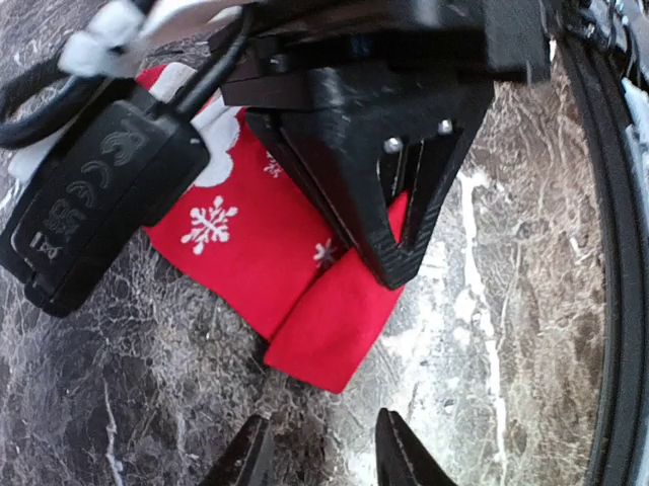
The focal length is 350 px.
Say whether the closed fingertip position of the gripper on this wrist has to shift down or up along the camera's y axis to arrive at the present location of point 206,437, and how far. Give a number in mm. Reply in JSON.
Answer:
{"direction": "down", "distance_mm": 23}

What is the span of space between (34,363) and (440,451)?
0.187m

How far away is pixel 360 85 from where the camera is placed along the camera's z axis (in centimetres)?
6.8

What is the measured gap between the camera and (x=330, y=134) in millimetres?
71

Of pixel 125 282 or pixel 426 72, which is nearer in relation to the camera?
pixel 426 72

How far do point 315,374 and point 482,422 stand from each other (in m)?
0.082

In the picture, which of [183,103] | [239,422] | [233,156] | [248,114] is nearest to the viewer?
[183,103]

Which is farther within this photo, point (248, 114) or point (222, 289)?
point (222, 289)

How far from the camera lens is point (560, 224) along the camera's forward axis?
0.523 ft

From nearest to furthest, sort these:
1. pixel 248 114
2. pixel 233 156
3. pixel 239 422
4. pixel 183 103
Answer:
pixel 183 103, pixel 248 114, pixel 239 422, pixel 233 156

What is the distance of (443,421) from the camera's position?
12.7 cm

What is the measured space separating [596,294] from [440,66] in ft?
0.532

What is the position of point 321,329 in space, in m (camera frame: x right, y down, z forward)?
(0.002, 0.029, 0.119)

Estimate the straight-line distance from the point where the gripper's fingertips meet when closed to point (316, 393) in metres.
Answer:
0.036

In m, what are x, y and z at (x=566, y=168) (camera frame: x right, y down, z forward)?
(0.153, -0.047, 0.171)

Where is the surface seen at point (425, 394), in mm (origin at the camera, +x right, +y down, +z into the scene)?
(45, 62, 131)

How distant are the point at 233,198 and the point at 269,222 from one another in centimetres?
1.8

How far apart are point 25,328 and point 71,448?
0.060m

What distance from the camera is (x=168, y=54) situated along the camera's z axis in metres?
0.173

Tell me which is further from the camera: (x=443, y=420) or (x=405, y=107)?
(x=443, y=420)

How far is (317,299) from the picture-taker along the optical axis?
12.2 centimetres

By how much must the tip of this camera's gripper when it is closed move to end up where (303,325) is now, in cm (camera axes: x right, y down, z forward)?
(-0.7, -2.5, 2.8)

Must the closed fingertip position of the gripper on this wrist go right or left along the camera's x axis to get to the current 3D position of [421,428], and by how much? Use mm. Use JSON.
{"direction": "right", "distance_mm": 41}

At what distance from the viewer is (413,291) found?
14.3 centimetres

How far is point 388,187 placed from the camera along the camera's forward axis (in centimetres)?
12.4

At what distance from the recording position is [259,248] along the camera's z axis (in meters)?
0.132

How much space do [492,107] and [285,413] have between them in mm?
196
